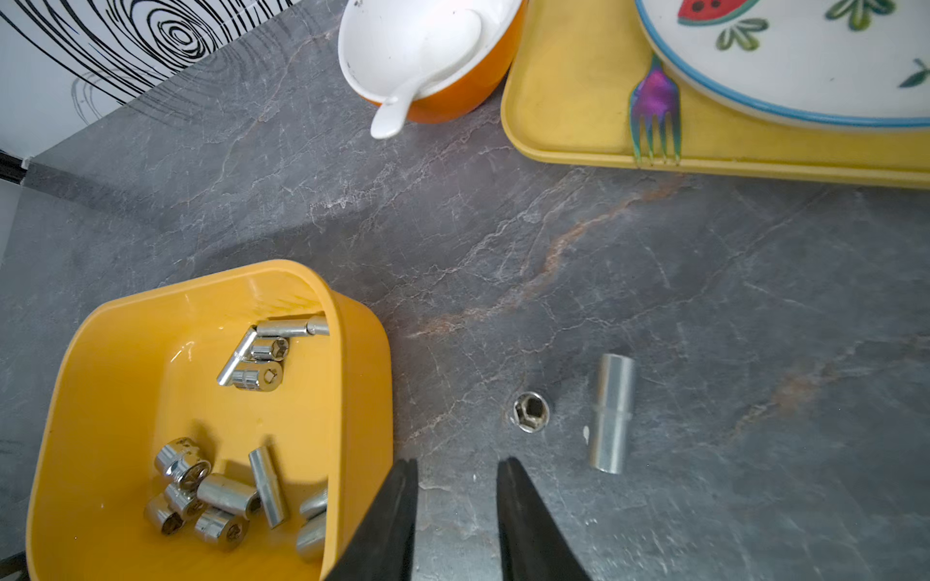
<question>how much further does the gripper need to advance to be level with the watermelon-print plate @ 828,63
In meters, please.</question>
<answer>0.108</answer>
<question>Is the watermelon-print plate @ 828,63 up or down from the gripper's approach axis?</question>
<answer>up</answer>
